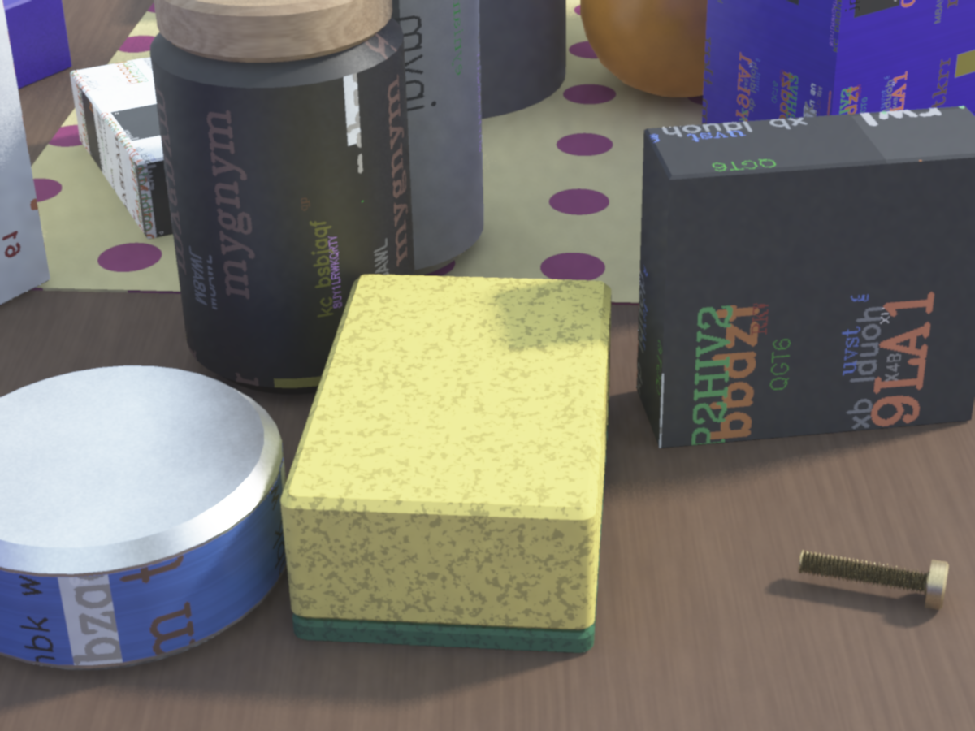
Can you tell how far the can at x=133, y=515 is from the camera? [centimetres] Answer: around 38.7 centimetres
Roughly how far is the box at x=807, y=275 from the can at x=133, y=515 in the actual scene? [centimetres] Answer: around 18.1 centimetres
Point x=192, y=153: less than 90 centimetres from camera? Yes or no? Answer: yes
